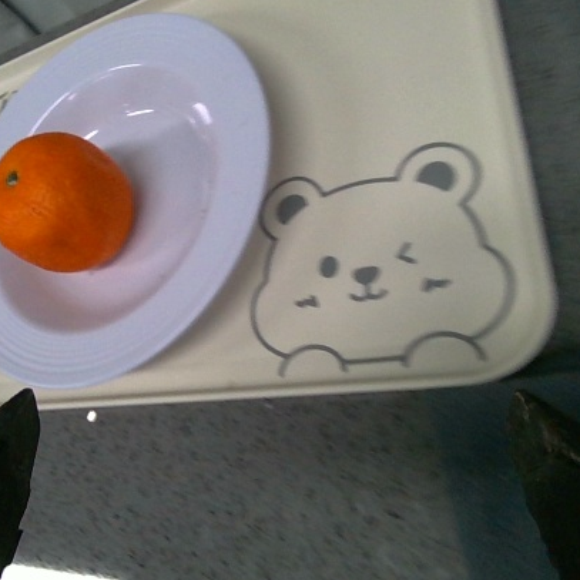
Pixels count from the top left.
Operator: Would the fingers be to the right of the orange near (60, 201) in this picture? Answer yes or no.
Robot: Yes
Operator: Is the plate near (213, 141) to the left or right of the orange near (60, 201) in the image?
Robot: Right
